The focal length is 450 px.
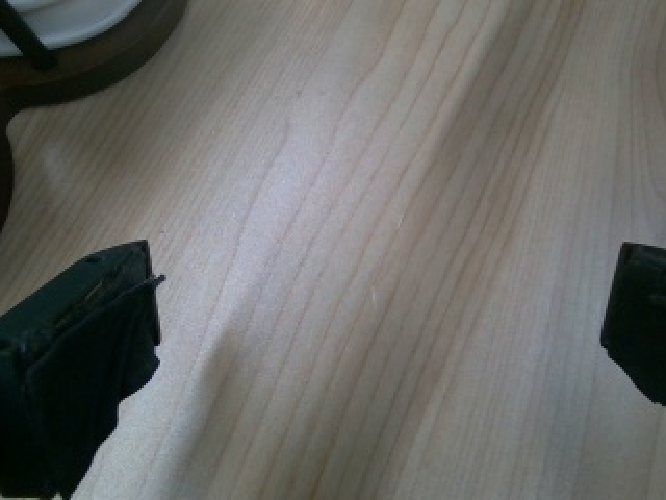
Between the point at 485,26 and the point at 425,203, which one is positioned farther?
the point at 485,26

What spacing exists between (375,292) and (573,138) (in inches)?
3.59

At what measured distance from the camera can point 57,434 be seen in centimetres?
6.2

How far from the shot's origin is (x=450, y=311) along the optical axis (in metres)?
0.14

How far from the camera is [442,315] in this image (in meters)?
0.14

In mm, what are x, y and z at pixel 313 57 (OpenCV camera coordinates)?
(-7, -70, 164)

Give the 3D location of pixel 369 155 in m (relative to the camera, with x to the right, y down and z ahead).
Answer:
(0.012, -0.032, 0.152)

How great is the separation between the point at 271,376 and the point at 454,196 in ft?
0.27

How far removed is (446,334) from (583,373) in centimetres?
4.2

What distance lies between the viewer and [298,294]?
13.6 cm

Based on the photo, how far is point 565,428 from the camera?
0.13 m

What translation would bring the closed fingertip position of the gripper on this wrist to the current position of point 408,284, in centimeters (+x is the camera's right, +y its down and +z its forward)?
(1.4, 0.3, 2.5)

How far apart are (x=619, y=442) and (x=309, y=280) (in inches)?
3.92

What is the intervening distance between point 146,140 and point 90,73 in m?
0.03

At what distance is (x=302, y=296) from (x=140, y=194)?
0.06 meters

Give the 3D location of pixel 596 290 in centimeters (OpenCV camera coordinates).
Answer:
(8.2, 1.3, 14.1)

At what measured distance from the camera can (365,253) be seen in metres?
0.14

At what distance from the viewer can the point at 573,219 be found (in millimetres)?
148

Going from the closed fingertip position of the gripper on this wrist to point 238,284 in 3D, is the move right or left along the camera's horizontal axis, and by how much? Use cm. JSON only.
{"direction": "left", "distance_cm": 3.8}

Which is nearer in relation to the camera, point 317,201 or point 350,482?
point 350,482

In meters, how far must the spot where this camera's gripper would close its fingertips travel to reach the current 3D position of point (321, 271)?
0.03

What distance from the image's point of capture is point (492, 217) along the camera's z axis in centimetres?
14.7

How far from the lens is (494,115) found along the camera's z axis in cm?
16.0

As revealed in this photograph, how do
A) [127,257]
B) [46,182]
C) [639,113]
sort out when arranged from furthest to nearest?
1. [639,113]
2. [46,182]
3. [127,257]

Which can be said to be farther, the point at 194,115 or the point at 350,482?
the point at 194,115

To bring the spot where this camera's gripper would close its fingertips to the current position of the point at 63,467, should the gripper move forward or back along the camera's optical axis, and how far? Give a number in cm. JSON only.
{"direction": "back", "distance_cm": 5.0}

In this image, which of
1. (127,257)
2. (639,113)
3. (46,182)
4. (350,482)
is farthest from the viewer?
(639,113)
